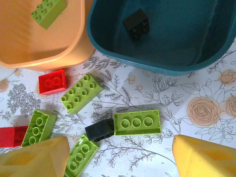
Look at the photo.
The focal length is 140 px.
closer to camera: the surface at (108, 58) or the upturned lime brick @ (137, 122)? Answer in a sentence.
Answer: Pretty sure it's the upturned lime brick @ (137, 122).
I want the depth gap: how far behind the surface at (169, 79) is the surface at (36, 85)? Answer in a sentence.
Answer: It's 6.2 centimetres deeper.
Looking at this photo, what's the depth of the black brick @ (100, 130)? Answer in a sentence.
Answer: That's 19.0 centimetres.
